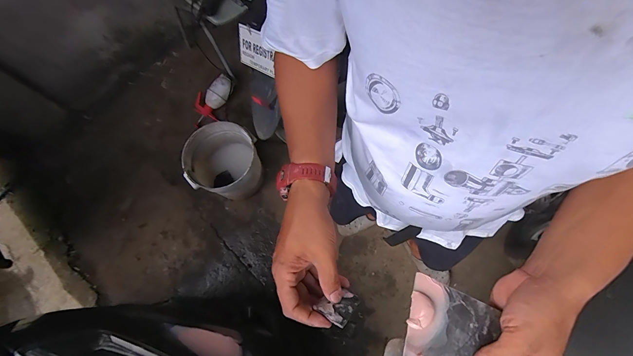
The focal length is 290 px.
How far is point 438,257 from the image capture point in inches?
33.54

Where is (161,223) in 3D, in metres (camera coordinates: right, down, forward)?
(-0.782, 0.232, 1.469)

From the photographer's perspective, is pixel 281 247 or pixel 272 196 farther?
pixel 272 196

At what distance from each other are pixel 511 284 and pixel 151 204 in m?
1.624

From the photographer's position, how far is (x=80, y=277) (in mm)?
1413

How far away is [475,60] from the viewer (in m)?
0.211

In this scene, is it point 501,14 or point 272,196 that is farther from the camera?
point 272,196

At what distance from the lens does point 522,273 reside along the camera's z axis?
1.031ft

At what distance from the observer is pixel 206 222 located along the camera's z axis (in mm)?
1452

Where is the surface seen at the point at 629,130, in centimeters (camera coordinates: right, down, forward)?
(21.6, -3.3, 20.1)

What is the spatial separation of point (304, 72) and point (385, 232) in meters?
1.117

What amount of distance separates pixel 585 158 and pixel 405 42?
171mm

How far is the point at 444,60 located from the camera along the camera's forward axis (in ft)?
0.729

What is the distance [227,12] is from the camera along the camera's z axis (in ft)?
4.285

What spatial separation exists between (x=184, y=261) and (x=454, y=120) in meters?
1.461

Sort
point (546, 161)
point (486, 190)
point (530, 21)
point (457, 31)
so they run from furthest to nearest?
point (486, 190) > point (546, 161) > point (457, 31) > point (530, 21)

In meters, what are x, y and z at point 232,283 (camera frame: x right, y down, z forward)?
(-0.386, 0.487, 1.340)

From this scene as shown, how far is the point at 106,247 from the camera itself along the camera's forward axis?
58.36 inches

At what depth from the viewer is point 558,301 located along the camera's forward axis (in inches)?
10.71

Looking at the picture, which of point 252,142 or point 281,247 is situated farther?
point 252,142

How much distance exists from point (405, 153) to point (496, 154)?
0.322ft

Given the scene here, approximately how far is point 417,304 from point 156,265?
145.2 centimetres

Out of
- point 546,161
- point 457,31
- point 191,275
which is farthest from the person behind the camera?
point 191,275
